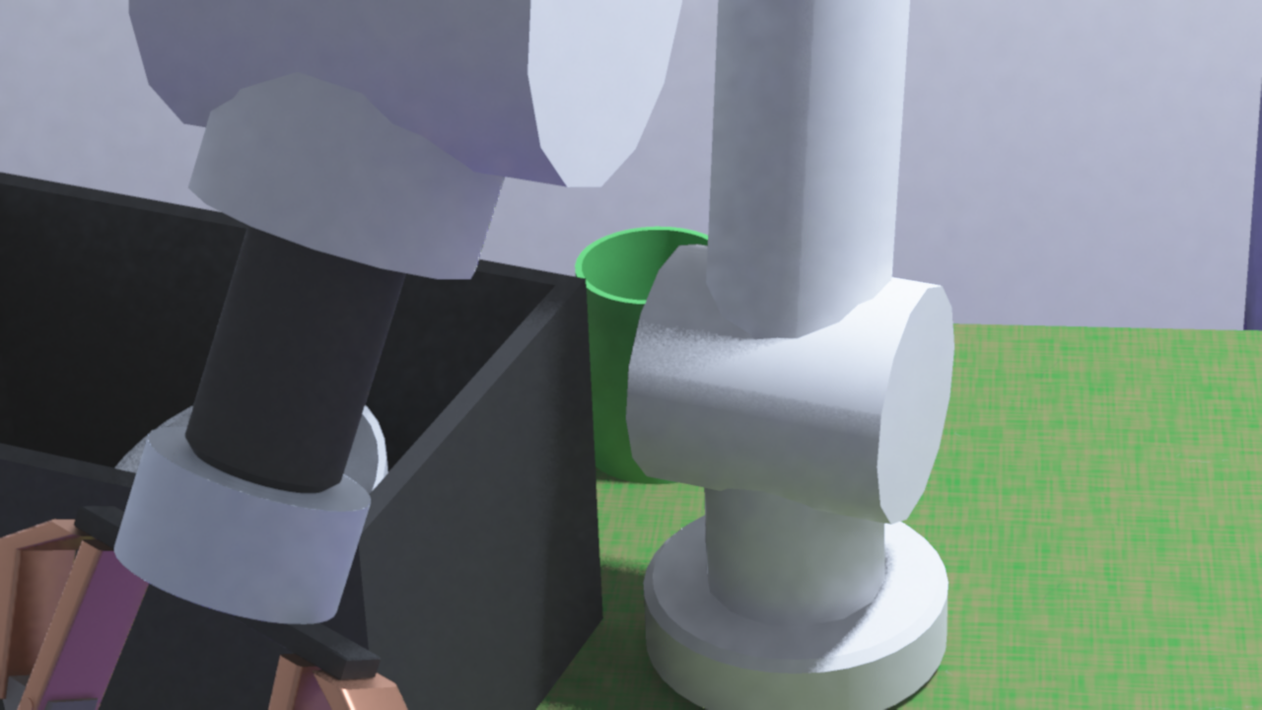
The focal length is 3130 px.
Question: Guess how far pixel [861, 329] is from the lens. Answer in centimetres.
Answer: 122 cm.

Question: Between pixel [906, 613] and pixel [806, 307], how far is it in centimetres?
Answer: 15 cm.

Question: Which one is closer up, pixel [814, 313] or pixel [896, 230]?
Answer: Pixel [814, 313].

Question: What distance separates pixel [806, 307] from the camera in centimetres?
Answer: 122 cm.

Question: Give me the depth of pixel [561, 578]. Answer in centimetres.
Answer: 131 cm.

